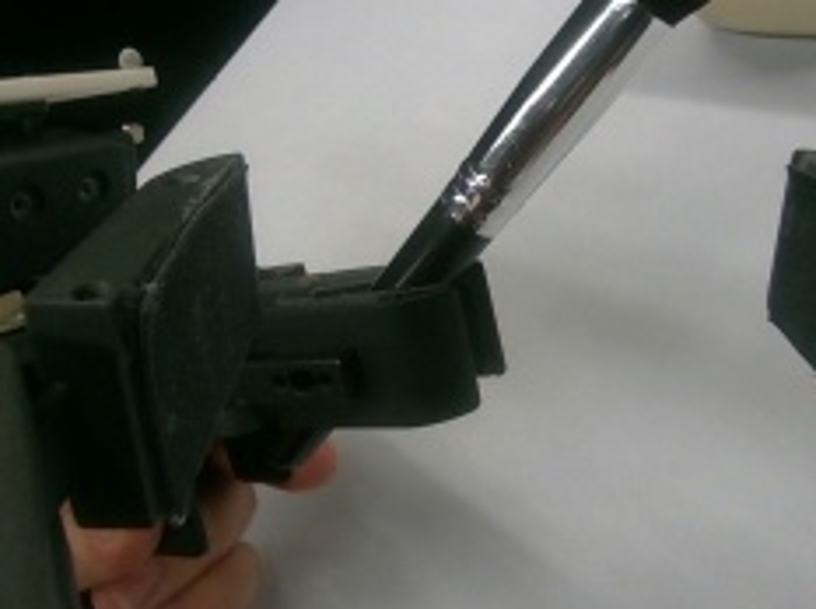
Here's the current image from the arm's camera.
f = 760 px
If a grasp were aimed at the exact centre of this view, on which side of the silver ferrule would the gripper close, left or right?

left

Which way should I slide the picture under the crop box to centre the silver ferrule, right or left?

left

